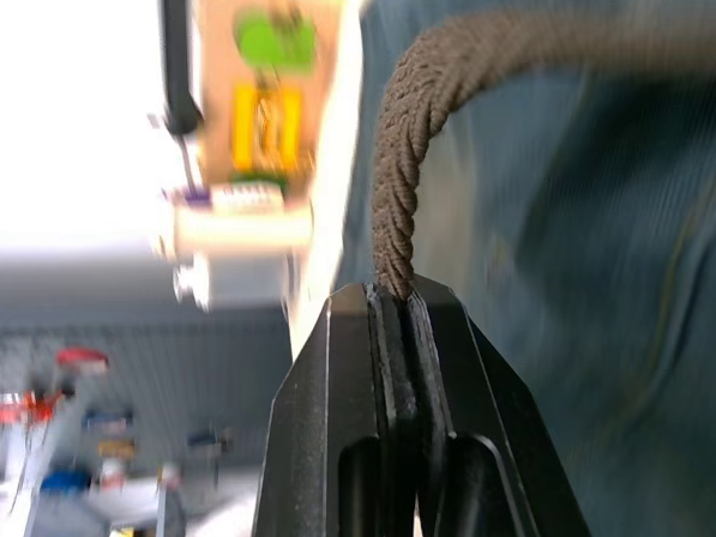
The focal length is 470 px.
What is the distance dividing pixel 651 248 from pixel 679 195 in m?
0.013

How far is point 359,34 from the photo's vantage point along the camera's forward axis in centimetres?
37.2

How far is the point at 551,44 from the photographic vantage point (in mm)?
63

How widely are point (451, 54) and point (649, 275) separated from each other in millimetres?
74

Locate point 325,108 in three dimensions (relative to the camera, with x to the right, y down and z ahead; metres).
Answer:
(-0.034, -0.167, 0.488)

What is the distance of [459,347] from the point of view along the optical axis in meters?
0.066

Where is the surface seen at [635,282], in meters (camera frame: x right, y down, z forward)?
(0.067, 0.003, 0.110)

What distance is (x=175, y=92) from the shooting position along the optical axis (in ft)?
1.547

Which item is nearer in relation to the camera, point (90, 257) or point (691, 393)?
point (691, 393)

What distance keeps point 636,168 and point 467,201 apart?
0.304 ft

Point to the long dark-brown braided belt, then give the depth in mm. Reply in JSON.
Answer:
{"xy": [403, 166], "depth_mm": 76}

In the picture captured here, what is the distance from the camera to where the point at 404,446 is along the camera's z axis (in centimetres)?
6.0

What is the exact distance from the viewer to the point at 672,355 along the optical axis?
103 mm

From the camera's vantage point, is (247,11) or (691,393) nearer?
(691,393)

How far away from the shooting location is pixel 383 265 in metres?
0.082

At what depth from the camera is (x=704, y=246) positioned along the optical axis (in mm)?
95

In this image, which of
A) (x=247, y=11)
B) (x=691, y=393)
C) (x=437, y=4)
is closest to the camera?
(x=691, y=393)
